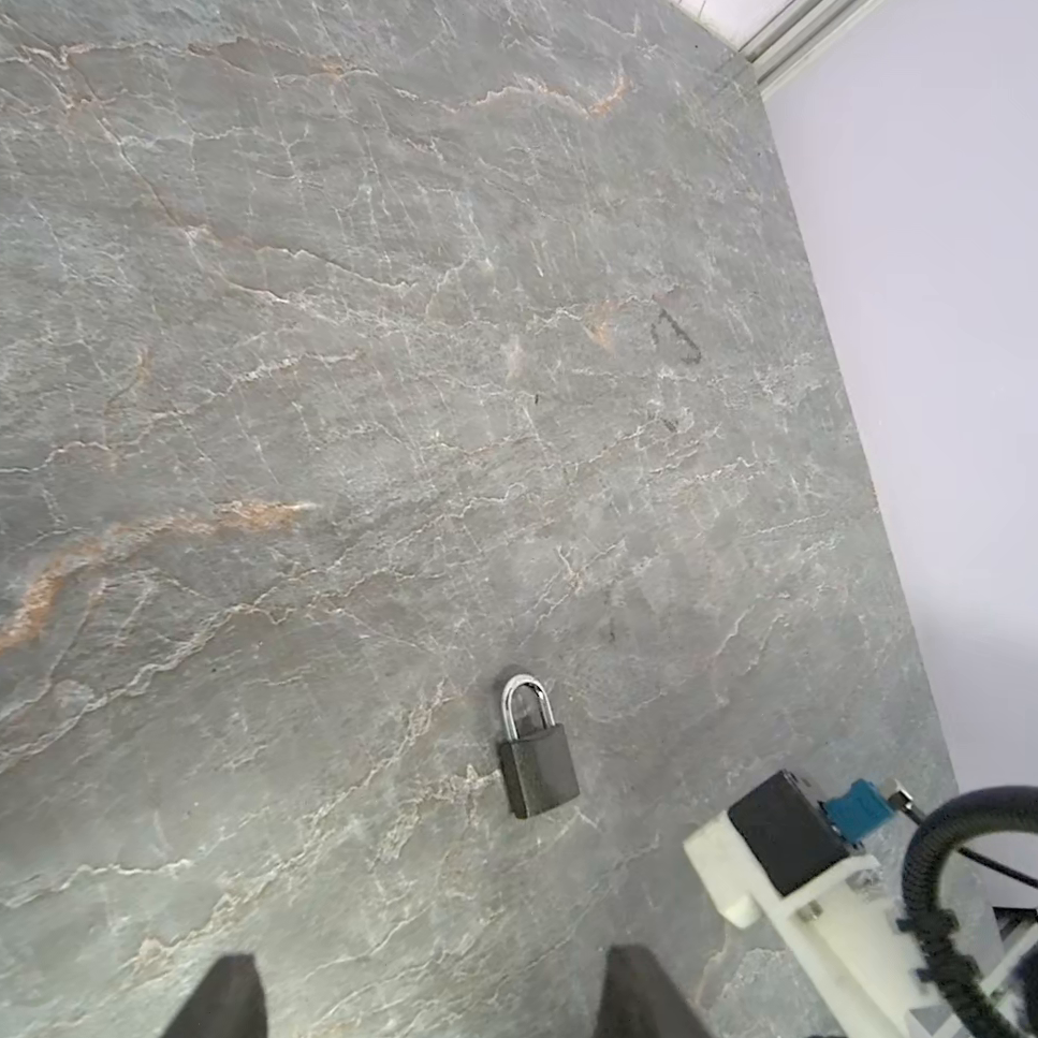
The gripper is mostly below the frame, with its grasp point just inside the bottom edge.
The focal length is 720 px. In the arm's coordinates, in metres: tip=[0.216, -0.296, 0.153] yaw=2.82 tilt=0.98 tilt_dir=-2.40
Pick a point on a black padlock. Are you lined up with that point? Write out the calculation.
Black padlock: pixel (539, 756)
Spot straight below the gripper: (118, 933)
Error right in the picture: about 0.150 m
Error up in the picture: about 0.053 m
Picture right, in the arm's axes = (cos(yaw), sin(yaw)) = (cos(2.82), sin(2.82)) = (-0.949, 0.316)
Picture up, in the arm's axes = (-sin(yaw), cos(yaw)) = (-0.316, -0.949)
Move = error right * picture right + error up * picture up = 0.150 * (-0.949, 0.316) + 0.053 * (-0.316, -0.949) = (-0.159, -0.003) m
New position = tip + move = (0.216, -0.296) + (-0.159, -0.003) = (0.057, -0.299) m
Distance to move = sqrt((-0.159)^2 + (-0.003)^2) = 0.159 m
Lined up (within 0.02 m)? 0.159 >= 0.02, so no
